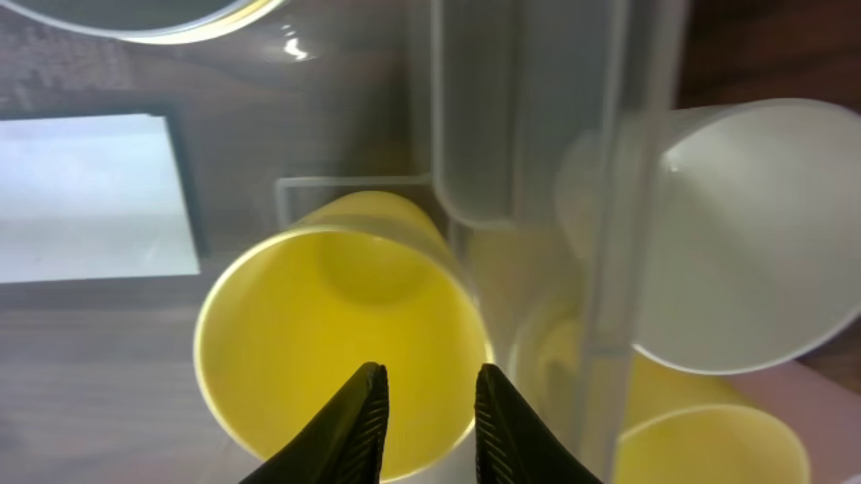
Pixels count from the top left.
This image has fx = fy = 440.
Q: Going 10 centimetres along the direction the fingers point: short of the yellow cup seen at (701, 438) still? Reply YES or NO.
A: NO
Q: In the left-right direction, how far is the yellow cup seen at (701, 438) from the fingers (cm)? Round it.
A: 11 centimetres right
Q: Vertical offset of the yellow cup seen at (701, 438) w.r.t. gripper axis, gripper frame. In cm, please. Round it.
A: 8 centimetres down
